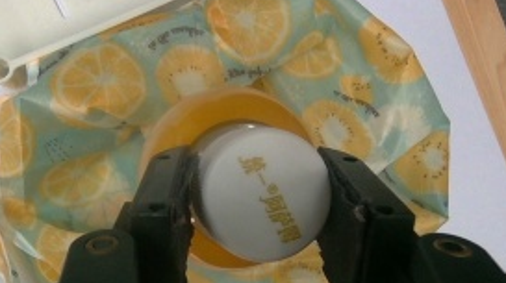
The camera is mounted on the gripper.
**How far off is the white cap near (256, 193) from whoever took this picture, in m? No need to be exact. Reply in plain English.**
From where the picture was taken, the white cap near (256, 193) is about 0.09 m away.

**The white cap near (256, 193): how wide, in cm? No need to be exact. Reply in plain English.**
The white cap near (256, 193) measures 3 cm across.

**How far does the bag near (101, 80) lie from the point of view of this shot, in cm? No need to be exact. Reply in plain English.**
From the lens, the bag near (101, 80) is about 20 cm away.

